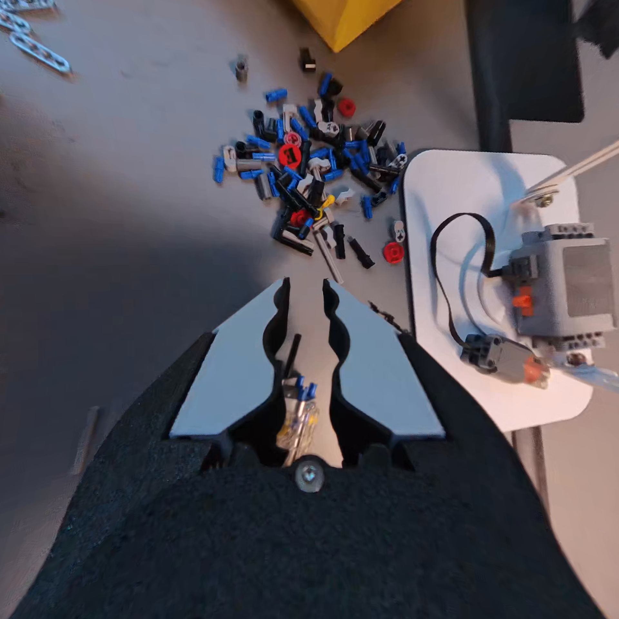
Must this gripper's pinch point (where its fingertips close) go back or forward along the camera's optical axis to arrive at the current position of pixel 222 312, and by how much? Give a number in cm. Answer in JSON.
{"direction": "forward", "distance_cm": 2.2}

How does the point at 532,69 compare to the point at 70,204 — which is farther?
the point at 532,69

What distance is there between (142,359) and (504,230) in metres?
0.284

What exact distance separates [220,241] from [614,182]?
0.361m

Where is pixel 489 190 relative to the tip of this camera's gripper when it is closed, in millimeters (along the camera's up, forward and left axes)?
(83, 60, -148)

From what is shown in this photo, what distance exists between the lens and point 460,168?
0.684 ft

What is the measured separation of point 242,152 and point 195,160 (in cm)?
3.3

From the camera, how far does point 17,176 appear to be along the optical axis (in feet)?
0.505

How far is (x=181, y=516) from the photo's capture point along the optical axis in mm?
46

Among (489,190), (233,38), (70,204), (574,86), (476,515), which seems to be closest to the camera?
(476,515)

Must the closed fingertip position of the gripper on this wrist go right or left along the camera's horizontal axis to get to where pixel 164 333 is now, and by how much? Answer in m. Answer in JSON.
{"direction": "left", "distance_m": 0.093}

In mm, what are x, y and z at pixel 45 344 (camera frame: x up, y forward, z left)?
(-21, 155, 157)

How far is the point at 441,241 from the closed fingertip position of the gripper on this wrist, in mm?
121

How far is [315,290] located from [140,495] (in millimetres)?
149

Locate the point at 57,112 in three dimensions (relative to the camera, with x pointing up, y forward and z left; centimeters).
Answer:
(12.0, 15.9, 15.4)

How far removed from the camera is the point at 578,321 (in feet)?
0.575

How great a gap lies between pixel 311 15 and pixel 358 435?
261mm

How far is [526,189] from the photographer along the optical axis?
22.0cm

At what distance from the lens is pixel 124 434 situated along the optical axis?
63 mm

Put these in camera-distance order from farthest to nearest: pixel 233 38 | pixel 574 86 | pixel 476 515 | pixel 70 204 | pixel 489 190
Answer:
pixel 574 86
pixel 489 190
pixel 233 38
pixel 70 204
pixel 476 515

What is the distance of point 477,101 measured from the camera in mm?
219

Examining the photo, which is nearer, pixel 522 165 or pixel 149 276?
pixel 149 276

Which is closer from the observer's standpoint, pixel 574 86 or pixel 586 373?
pixel 586 373

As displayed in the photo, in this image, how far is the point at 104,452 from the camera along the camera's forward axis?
0.065 meters

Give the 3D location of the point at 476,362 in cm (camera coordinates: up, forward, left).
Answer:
(-4.0, 19.5, -12.5)

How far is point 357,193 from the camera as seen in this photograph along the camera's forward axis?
196 mm

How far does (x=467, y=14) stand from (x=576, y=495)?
423 mm
